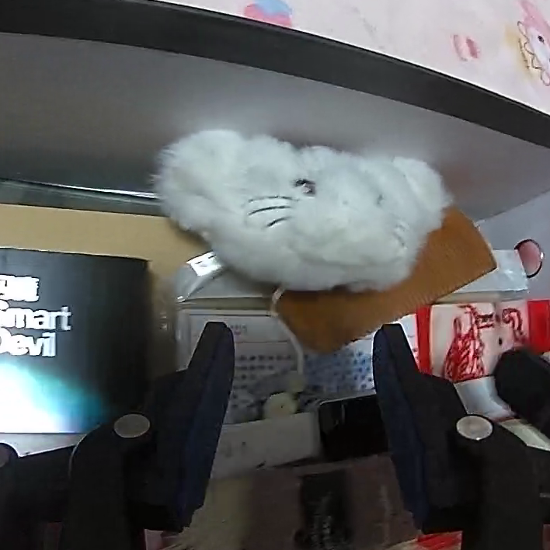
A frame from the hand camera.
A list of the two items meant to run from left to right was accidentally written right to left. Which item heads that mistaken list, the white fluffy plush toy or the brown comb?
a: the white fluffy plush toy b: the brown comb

b

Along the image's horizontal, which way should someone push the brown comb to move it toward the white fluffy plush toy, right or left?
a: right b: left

b

